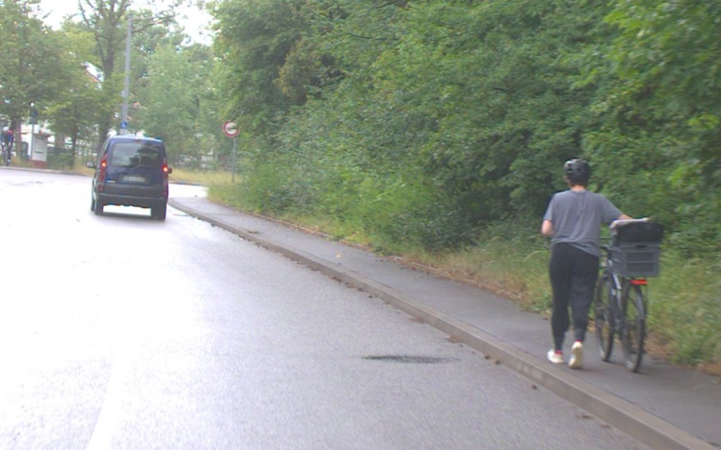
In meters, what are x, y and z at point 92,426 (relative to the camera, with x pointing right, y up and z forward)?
(-1.62, -1.21, 14.19)

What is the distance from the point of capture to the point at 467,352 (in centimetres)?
2037

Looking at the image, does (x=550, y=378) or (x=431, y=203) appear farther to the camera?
(x=431, y=203)

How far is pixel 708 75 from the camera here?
1739cm

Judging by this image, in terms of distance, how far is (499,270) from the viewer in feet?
98.0

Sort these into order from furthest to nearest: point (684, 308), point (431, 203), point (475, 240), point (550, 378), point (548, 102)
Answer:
1. point (431, 203)
2. point (475, 240)
3. point (548, 102)
4. point (684, 308)
5. point (550, 378)

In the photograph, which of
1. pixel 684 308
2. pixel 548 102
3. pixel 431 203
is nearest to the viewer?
pixel 684 308

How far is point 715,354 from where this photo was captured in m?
18.3

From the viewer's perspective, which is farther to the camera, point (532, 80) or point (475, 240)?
point (475, 240)

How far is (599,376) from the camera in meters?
17.2

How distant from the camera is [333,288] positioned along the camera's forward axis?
28.5 metres

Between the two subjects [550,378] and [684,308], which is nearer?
[550,378]

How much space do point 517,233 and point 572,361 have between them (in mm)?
14856

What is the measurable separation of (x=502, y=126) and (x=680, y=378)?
35.7 ft

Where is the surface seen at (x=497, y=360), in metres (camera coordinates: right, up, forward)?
(1.12, -1.10, 19.25)

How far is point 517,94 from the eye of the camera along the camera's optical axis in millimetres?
27630

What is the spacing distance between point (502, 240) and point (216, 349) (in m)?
12.5

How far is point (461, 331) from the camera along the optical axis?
73.2 ft

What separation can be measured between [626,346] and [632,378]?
174 centimetres

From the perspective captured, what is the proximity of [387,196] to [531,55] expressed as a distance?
15229 millimetres

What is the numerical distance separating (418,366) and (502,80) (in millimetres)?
9425

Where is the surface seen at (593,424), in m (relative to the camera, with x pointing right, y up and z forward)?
(1.47, -1.24, 14.81)

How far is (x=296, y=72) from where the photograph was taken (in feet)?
200
